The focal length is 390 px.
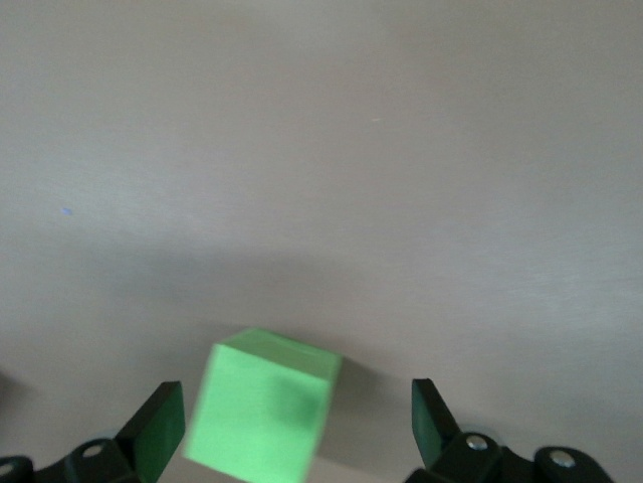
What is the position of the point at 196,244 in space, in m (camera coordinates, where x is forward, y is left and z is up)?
(0.269, 0.088, -0.001)

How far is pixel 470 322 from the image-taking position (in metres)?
0.24

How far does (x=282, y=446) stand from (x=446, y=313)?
0.12m

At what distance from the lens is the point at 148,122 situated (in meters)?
0.28

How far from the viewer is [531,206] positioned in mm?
240

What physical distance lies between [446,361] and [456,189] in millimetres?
108

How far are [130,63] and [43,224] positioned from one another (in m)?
0.14

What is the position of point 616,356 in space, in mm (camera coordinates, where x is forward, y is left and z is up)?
(226, -172, -67)

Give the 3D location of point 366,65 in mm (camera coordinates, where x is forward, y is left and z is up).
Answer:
(262, -29, 120)

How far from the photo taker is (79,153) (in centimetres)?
28.8

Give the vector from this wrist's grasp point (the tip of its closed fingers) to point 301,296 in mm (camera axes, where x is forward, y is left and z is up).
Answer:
(91, 4, 25)

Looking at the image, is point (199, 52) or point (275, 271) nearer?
point (275, 271)

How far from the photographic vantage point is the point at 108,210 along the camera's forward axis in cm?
28.1

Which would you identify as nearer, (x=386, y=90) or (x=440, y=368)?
(x=440, y=368)

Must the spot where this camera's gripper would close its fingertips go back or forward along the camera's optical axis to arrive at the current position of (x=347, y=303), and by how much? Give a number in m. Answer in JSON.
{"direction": "forward", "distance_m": 0.087}

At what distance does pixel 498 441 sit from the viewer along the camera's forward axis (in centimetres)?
23.0

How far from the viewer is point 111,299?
274mm

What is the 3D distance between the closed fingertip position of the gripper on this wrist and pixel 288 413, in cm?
3.7

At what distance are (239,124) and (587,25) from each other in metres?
0.23

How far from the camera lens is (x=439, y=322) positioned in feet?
0.79

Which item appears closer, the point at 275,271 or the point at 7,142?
the point at 275,271

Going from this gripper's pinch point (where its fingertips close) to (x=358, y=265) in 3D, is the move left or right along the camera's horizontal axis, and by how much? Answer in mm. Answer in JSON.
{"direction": "right", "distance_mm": 33}

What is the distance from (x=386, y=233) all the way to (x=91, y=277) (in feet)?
0.69

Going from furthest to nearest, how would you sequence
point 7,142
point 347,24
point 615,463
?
point 7,142, point 347,24, point 615,463

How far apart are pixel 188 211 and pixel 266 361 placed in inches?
5.11

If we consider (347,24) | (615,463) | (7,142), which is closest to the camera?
(615,463)

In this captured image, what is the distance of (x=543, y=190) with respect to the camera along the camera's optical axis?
0.24 meters
